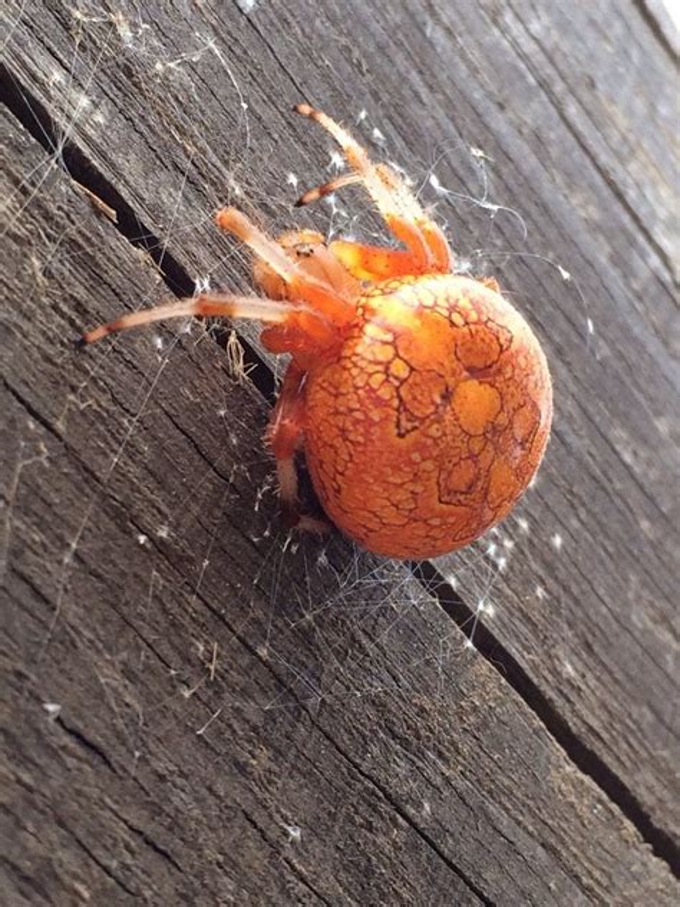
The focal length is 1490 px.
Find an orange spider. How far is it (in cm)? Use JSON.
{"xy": [389, 375], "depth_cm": 8.5}
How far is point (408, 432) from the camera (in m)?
0.085
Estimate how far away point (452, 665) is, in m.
0.094
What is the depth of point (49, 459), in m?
0.078
